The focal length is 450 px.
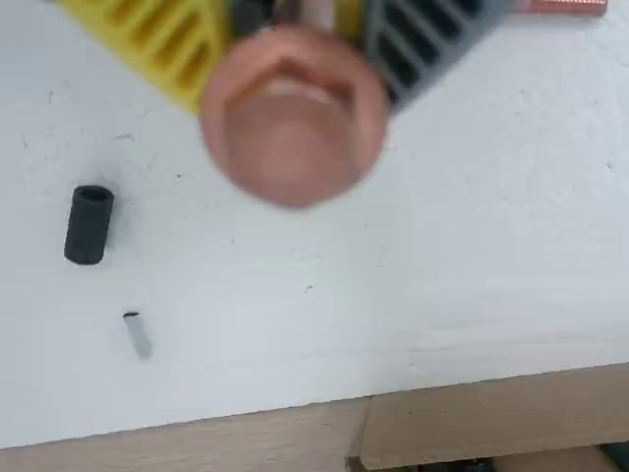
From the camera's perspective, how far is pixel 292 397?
0.318 m

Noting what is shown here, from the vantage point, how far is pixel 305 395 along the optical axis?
0.318 meters

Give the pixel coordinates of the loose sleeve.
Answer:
[89, 225]
